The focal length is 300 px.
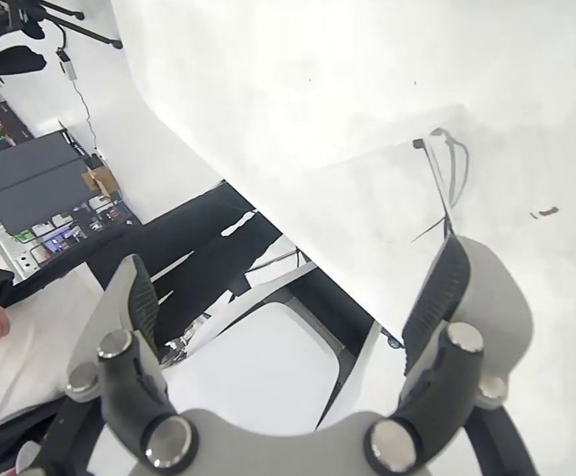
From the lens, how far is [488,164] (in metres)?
0.158

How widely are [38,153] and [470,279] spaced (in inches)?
196.06

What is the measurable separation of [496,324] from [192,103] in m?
0.358

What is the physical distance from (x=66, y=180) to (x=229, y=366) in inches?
183.59

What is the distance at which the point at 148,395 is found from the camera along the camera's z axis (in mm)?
70

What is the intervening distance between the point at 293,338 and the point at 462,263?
0.336 m

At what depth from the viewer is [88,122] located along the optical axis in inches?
130.44

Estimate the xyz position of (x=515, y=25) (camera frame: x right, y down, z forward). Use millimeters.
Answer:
(94, -88, 122)

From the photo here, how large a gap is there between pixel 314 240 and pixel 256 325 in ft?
0.503

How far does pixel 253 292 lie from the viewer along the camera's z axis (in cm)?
48.9

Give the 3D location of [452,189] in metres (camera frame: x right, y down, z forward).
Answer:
(0.100, -0.030, 0.179)

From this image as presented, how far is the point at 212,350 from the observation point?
0.362 metres

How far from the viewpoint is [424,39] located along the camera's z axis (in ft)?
0.482

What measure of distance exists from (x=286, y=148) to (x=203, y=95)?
123mm

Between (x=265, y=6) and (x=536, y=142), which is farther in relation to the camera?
(x=265, y=6)

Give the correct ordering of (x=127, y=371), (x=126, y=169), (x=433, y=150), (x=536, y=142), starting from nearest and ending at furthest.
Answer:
(x=127, y=371) < (x=536, y=142) < (x=433, y=150) < (x=126, y=169)

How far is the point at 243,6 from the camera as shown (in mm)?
212

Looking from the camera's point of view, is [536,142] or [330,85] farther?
[330,85]

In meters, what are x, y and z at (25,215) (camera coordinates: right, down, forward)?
(-3.288, -0.282, 3.609)

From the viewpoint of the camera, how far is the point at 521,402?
234 millimetres

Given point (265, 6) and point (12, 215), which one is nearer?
point (265, 6)

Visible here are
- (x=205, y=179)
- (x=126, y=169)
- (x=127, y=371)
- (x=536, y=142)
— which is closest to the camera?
(x=127, y=371)

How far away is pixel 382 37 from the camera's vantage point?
0.159 meters
